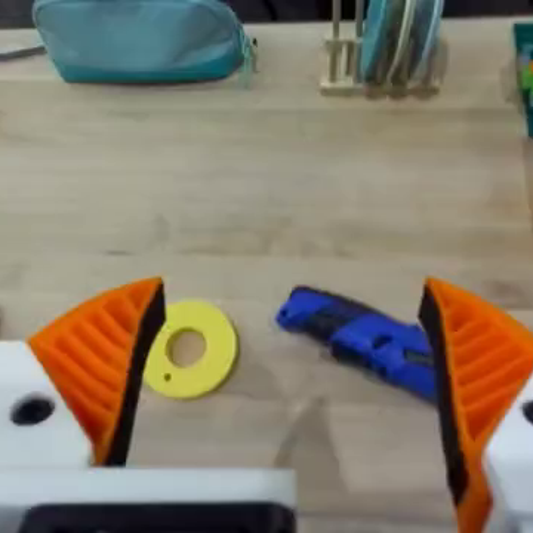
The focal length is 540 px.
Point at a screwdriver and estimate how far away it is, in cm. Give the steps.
Location: (364, 339)
Endpoints: (352, 364), (378, 310)
Size in the image = sqrt((378 - 352)^2 + (364 - 310)^2) = 60 px
Physical size ≈ 5.2 cm
Distance from the camera = focal length * physical size / size in the image = 540 * 5.2 / 60 = 46.8 cm
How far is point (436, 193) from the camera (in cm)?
54.3
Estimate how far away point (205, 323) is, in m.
0.489
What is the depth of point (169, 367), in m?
0.475
